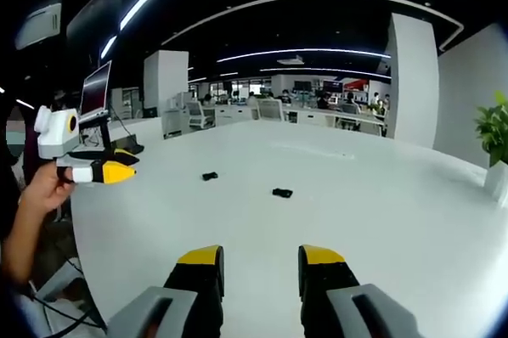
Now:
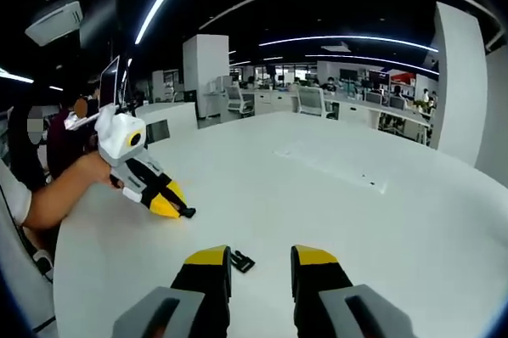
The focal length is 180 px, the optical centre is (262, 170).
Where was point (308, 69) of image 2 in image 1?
[263, 83]
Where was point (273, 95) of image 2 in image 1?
[233, 109]
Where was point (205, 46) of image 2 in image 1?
[166, 62]
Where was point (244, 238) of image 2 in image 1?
[275, 184]
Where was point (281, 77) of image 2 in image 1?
[236, 93]
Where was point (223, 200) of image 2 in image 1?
[245, 169]
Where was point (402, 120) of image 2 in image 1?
[356, 123]
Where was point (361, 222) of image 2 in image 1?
[344, 172]
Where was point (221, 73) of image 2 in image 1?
[181, 89]
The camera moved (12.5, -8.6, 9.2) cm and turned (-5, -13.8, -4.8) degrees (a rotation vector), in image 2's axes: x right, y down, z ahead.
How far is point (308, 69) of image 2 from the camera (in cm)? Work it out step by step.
Same point in image 1: (263, 83)
Lens distortion: too large to triangulate
Depth ≈ 428.4 cm
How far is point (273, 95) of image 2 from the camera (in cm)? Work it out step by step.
Same point in image 1: (233, 109)
Lens distortion: small
Corrected for the turn = (233, 109) rotated by (5, 13.8, 4.8) degrees = (282, 91)
Disparity in x = 282 − 273 = 9 px, too small to triangulate
Depth ≈ 275.3 cm
